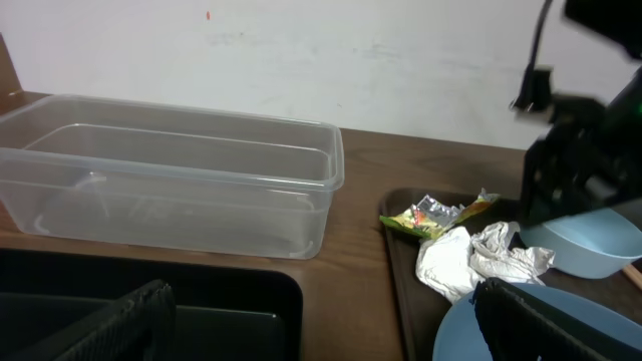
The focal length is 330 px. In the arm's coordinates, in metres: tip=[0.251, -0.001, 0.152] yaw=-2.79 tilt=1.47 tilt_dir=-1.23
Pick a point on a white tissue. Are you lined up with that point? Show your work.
White tissue: pixel (459, 259)
Where the gripper would land, going straight down: below the image
Error right in the image ≈ 0.152 m
Error up in the image ≈ 0.164 m
Image right, in the arm's axes = (cos(yaw), sin(yaw)) = (cos(-2.79), sin(-2.79)) = (-0.939, -0.344)
Image up, in the arm's axes = (-sin(yaw), cos(yaw)) = (0.344, -0.939)
Move = error right · image right + error up · image up = 0.152 · (-0.939, -0.344) + 0.164 · (0.344, -0.939) = (-0.086, -0.206) m
New position = tip + move = (0.251, -0.001) + (-0.086, -0.206) = (0.165, -0.207) m
Distance to move = √((-0.086)² + (-0.206)²) = 0.223 m
Lined up (within 0.02 m)? 0.223 ≥ 0.02, so no
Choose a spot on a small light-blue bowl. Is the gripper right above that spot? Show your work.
Small light-blue bowl: pixel (594, 240)
Where the gripper would land, going straight down: below the image
Error right in the image ≈ 0.329 m
Error up in the image ≈ 0.214 m
Image right, in the arm's axes = (cos(yaw), sin(yaw)) = (cos(-2.79), sin(-2.79)) = (-0.939, -0.344)
Image up, in the arm's axes = (-sin(yaw), cos(yaw)) = (0.344, -0.939)
Move = error right · image right + error up · image up = 0.329 · (-0.939, -0.344) + 0.214 · (0.344, -0.939) = (-0.235, -0.314) m
New position = tip + move = (0.251, -0.001) + (-0.235, -0.314) = (0.016, -0.315) m
Distance to move = √((-0.235)² + (-0.314)²) = 0.392 m
Lined up (within 0.02 m)? 0.392 ≥ 0.02, so no
